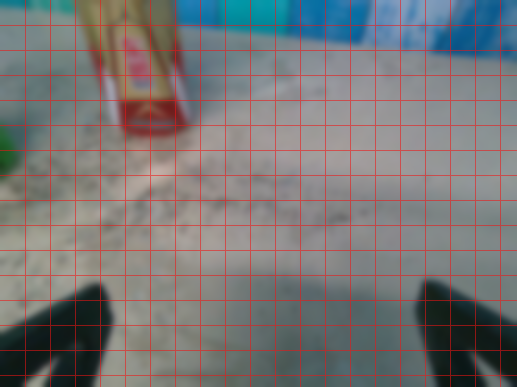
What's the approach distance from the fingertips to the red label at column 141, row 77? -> roughly 165 mm
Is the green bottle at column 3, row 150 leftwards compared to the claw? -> yes
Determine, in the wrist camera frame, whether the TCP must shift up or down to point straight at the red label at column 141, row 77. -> up
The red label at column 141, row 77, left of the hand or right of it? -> left
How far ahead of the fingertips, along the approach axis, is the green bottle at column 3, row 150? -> roughly 147 mm
